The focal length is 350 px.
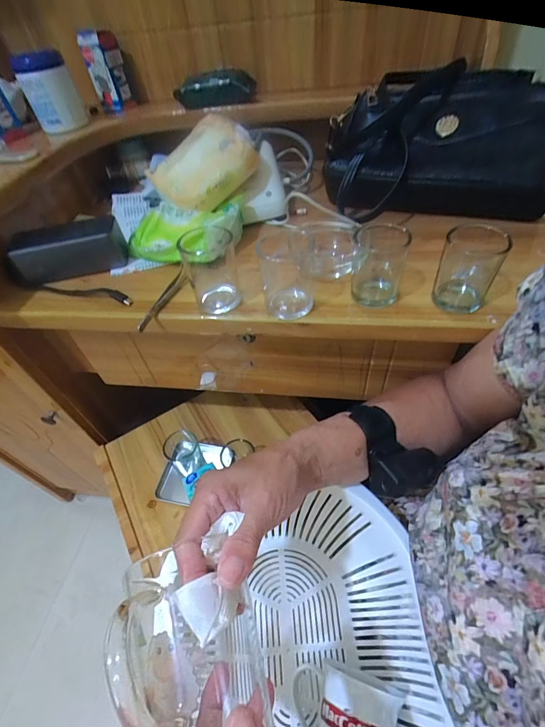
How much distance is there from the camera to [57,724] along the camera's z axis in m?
0.67

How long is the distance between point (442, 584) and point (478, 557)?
0.180 ft

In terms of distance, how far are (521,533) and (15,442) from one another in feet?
2.70

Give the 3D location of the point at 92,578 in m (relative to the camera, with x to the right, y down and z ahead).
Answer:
(-0.432, 0.518, 0.827)

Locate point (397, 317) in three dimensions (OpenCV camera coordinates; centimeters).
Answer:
(12.7, -4.6, 35.3)

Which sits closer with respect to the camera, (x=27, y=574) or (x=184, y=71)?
(x=184, y=71)

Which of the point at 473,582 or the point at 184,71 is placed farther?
the point at 184,71

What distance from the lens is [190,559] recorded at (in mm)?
227

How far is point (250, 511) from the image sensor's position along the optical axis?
24.7 cm

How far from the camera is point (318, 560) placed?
41.2 centimetres

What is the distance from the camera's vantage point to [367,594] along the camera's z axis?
387 mm

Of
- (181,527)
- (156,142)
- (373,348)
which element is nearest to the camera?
(181,527)

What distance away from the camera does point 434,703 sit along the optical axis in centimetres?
29.4

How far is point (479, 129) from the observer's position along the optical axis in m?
0.45

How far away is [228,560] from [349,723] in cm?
20.3

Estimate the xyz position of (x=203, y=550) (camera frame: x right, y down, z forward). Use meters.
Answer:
(-0.047, 0.127, 0.234)

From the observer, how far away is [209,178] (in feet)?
1.46

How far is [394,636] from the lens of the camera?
350 mm

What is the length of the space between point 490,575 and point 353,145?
481 mm

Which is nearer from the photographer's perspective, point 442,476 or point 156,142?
point 442,476

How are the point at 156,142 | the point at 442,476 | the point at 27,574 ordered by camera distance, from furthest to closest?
the point at 27,574, the point at 156,142, the point at 442,476

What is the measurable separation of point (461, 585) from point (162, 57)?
79.9 centimetres

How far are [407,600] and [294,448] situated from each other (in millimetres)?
200
